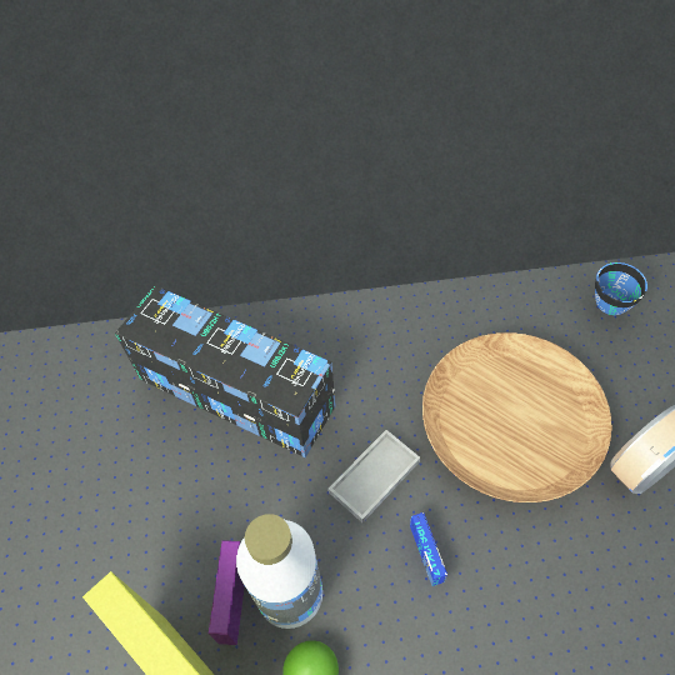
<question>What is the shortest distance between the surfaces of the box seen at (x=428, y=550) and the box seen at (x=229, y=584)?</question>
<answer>~14.3 cm</answer>
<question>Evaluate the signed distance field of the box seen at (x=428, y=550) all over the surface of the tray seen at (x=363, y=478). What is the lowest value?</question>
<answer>~3.3 cm</answer>
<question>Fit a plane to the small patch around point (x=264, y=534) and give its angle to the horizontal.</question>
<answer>~0 degrees</answer>
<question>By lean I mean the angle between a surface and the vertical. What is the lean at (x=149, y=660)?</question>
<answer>~90 degrees</answer>
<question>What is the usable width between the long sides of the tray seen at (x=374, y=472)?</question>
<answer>~3.7 cm</answer>
